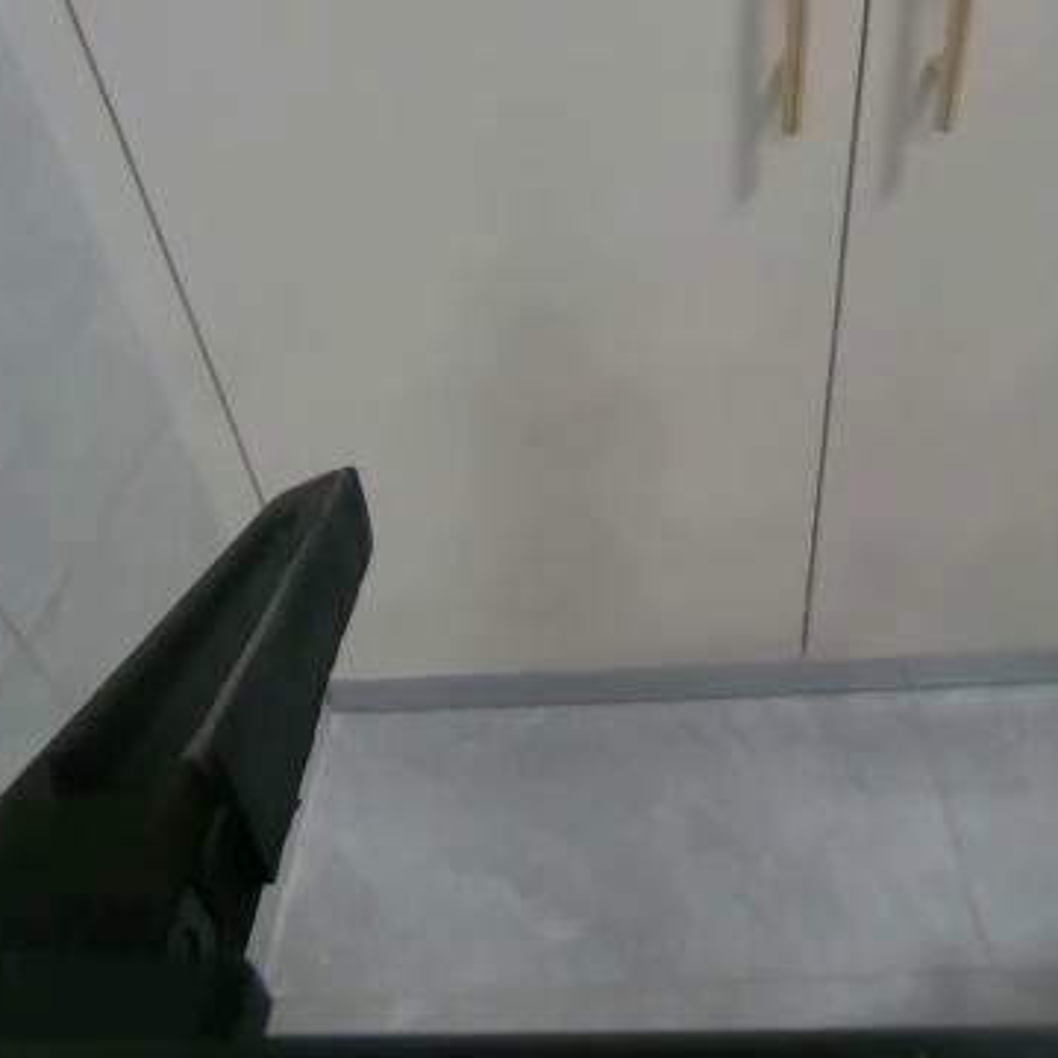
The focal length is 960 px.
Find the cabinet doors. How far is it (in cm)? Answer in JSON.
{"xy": [574, 295], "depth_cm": 58.6}
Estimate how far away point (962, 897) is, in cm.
77.4
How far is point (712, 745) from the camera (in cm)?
88.0
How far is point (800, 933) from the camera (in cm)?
75.6
